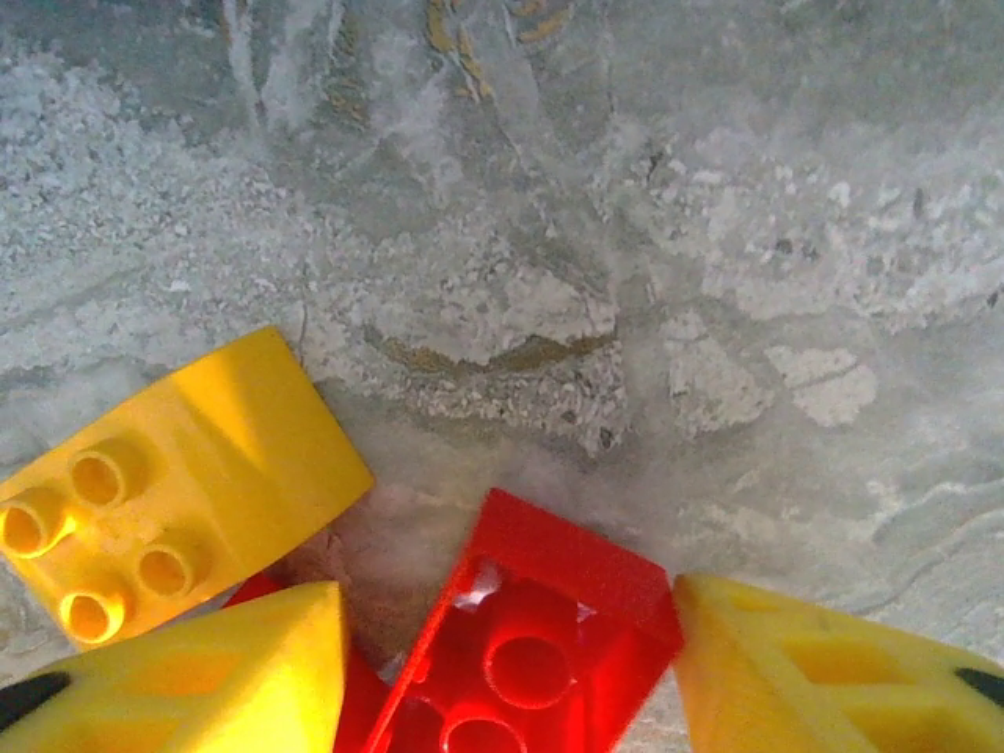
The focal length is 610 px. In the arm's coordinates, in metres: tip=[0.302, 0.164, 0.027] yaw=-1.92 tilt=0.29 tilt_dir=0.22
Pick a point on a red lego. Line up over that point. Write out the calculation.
Red lego: pixel (549, 639)
Going straight down, the gripper lands at: (511, 609)
Offset right in the picture ≈ 0.006 m
Offset up in the picture ≈ -0.002 m
Picture right, in the arm's axes = (cos(yaw), sin(yaw)) = (cos(-1.92), sin(-1.92)) = (-0.342, -0.940)
Picture up, in the arm's axes = (-sin(yaw), cos(yaw)) = (0.940, -0.342)
Move = offset right * picture right + offset up * picture up = 0.006 * (-0.342, -0.940) + (-0.002) * (0.940, -0.342) = (-0.004, -0.005) m
Target = tip + move = (0.302, 0.164) + (-0.004, -0.005) = (0.298, 0.159) m
Length of the move = sqrt((-0.004)^2 + (-0.005)^2) = 0.006 m
Already lined up (within 0.02 m)? 0.006 < 0.02, so yes
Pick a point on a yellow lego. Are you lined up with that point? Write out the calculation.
Yellow lego: pixel (217, 469)
Going straight down, the gripper lands at: (511, 609)
Offset right in the picture ≈ -0.042 m
Offset up in the picture ≈ 0.024 m
Picture right, in the arm's axes = (cos(yaw), sin(yaw)) = (cos(-1.92), sin(-1.92)) = (-0.342, -0.940)
Picture up, in the arm's axes = (-sin(yaw), cos(yaw)) = (0.940, -0.342)
Move = offset right * picture right + offset up * picture up = -0.042 * (-0.342, -0.940) + 0.024 * (0.940, -0.342) = (0.037, 0.031) m
Target = tip + move = (0.302, 0.164) + (0.037, 0.031) = (0.339, 0.195) m
Length of the move = sqrt(0.037^2 + 0.031^2) = 0.048 m
Lined up (within 0.02 m)? 0.048 >= 0.02, so no
